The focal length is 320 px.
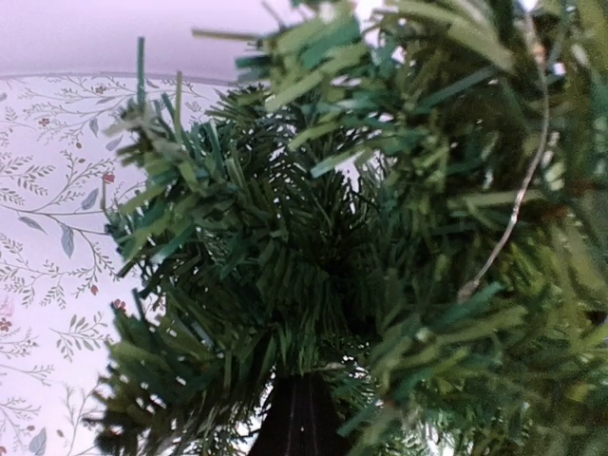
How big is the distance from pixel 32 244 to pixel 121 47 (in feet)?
0.970

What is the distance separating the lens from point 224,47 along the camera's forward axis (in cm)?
43.3

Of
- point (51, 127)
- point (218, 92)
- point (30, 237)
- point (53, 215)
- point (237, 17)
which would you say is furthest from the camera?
point (218, 92)

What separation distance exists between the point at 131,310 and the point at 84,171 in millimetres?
171

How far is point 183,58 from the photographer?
16.79 inches

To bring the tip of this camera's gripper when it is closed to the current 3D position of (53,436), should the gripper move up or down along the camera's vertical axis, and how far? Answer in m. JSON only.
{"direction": "down", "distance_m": 0.148}

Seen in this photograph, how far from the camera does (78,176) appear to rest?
0.311m

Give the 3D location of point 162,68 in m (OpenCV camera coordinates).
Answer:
(-0.212, -0.238, 0.428)

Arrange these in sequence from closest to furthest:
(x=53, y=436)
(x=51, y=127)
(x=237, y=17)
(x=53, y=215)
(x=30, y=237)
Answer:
(x=53, y=436), (x=30, y=237), (x=53, y=215), (x=51, y=127), (x=237, y=17)

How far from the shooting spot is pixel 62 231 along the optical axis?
0.922 ft

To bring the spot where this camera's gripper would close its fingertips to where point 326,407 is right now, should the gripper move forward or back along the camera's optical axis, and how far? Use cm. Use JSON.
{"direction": "back", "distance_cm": 2.1}

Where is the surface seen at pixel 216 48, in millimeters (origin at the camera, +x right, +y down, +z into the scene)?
(-129, -264, 431)

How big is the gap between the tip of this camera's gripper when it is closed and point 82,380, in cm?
27.1

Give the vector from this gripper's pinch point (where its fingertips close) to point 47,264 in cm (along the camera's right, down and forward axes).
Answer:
(-26.0, -1.0, 16.7)

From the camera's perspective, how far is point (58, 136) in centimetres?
31.3

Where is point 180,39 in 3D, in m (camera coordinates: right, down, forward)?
(-0.175, -0.266, 0.393)

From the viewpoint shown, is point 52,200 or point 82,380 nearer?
point 82,380

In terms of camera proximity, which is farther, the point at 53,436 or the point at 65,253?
the point at 65,253

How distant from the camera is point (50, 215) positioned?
27.9 cm

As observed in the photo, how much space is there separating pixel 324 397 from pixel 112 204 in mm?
332

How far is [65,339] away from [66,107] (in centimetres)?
28.9

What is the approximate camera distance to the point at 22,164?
277mm

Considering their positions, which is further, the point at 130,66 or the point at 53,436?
the point at 130,66

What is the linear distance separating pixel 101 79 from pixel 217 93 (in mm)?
180

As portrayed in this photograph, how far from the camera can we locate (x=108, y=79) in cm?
37.7

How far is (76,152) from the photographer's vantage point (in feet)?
1.047

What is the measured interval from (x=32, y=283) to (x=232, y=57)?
1.366 ft
